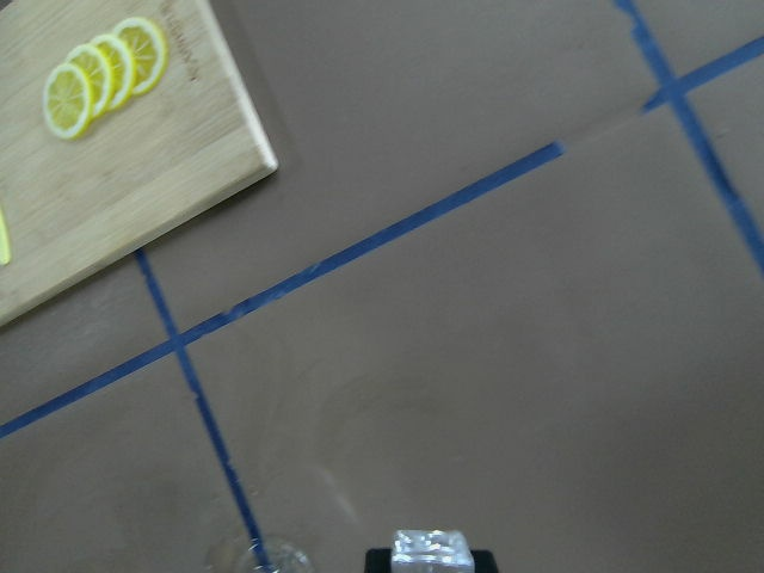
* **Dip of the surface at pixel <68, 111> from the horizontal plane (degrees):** 10
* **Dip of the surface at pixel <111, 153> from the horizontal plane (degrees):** 1
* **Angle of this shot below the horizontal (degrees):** 73
